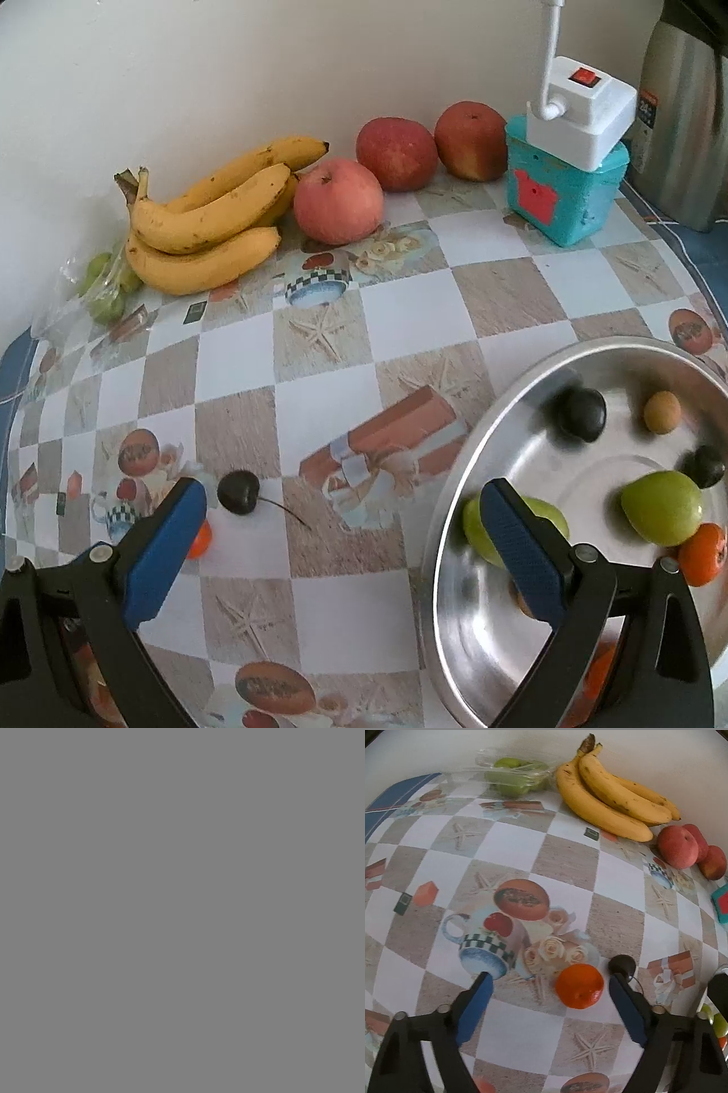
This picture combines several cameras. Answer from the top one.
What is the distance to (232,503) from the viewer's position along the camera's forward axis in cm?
17.6

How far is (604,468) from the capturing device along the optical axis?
0.505 ft

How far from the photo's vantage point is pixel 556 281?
0.214m

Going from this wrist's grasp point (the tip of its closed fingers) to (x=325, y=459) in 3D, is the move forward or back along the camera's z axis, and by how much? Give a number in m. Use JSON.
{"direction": "forward", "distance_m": 0.066}

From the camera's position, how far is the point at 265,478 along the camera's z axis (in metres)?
0.195

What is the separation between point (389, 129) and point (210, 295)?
0.219 meters

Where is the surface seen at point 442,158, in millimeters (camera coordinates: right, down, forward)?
(76, -192, 276)

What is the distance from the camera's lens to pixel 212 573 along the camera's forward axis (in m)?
0.171

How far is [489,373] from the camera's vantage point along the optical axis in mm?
195

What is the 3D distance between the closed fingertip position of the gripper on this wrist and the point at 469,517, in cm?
6.1

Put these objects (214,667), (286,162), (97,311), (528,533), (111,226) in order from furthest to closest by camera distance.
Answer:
1. (111,226)
2. (97,311)
3. (286,162)
4. (214,667)
5. (528,533)

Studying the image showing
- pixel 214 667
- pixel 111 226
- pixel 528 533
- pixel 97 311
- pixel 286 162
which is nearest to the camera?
pixel 528 533

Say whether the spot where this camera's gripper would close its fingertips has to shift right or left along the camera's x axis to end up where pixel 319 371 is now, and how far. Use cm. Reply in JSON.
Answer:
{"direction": "left", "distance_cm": 2.1}

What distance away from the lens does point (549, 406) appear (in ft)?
0.542

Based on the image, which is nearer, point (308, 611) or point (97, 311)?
point (308, 611)

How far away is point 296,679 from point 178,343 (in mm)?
268

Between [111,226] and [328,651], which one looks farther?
[111,226]

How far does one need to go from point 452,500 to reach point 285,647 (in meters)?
0.131

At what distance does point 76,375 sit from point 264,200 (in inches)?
11.30

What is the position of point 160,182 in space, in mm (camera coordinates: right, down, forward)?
(-232, -218, 308)

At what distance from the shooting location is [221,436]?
0.701 feet

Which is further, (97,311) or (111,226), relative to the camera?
(111,226)

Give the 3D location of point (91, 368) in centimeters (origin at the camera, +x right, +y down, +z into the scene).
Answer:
(-29.3, 0.0, 28.5)

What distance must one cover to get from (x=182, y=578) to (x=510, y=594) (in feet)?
0.662

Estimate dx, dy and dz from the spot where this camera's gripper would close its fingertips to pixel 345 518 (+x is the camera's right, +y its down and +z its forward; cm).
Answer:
(-0.2, 4.0, 4.8)

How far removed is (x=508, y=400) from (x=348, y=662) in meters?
0.164

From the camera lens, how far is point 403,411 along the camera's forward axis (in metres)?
0.196
